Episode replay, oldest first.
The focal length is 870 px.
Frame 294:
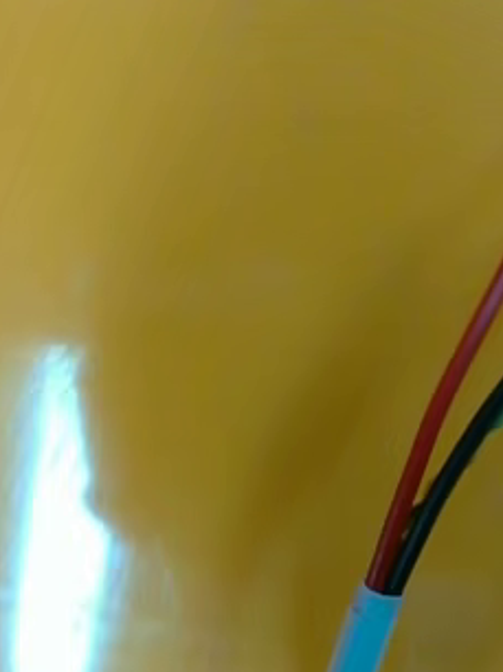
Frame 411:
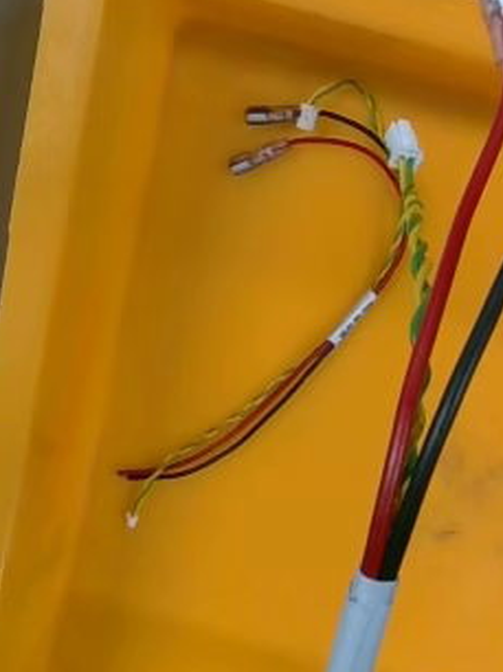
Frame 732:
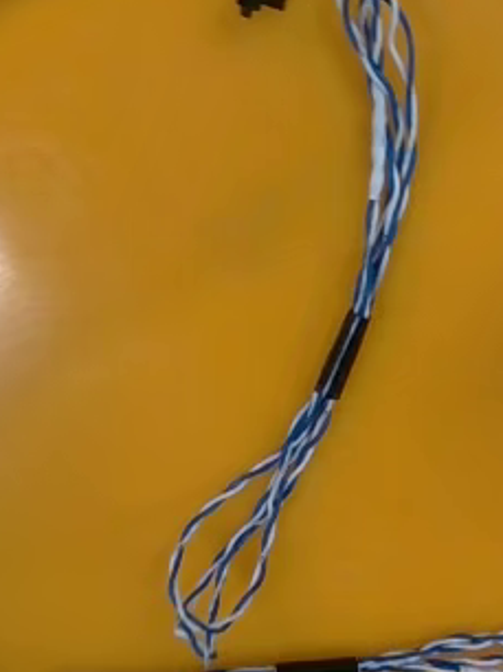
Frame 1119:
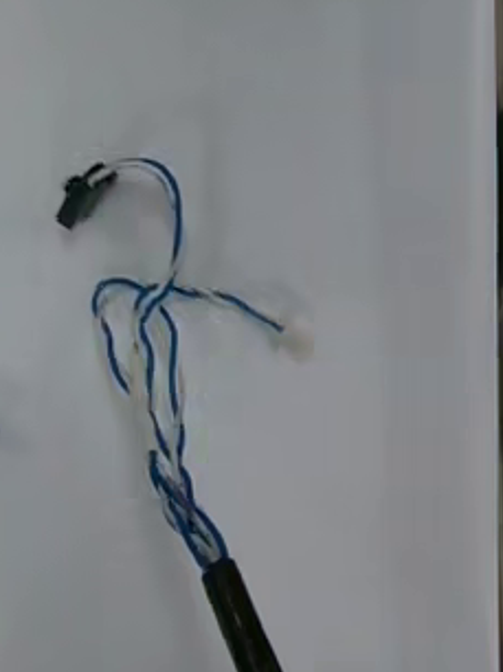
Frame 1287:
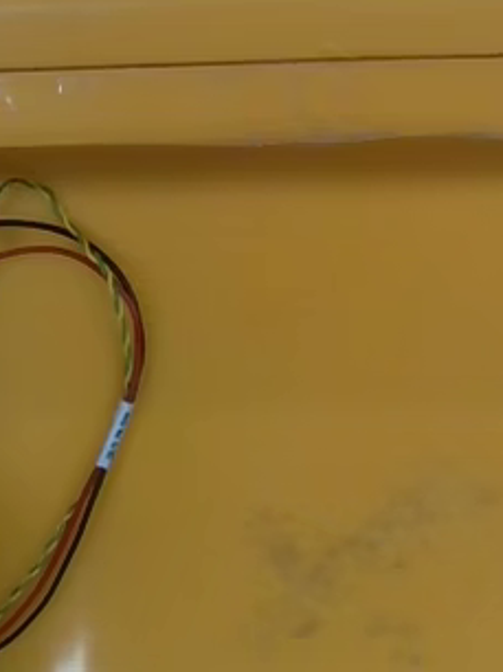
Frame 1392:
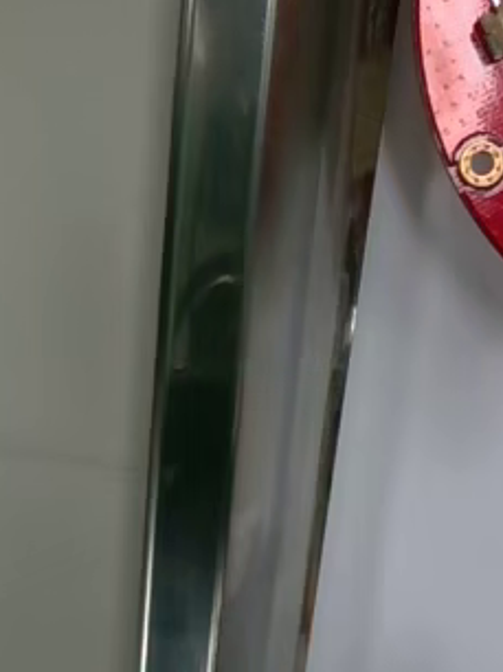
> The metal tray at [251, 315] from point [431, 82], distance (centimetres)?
3.9
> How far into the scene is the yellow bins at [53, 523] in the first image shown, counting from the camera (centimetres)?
10.8
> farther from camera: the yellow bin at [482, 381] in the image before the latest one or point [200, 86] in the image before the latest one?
yellow bin at [482, 381] in the image before the latest one
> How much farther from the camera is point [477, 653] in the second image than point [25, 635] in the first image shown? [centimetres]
21.7
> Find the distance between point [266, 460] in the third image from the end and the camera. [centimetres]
17.4
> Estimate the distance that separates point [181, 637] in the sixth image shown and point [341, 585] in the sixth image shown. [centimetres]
3.7
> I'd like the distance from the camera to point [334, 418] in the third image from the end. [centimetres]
17.2
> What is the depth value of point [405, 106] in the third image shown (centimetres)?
17.3
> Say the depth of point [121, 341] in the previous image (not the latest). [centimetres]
26.5
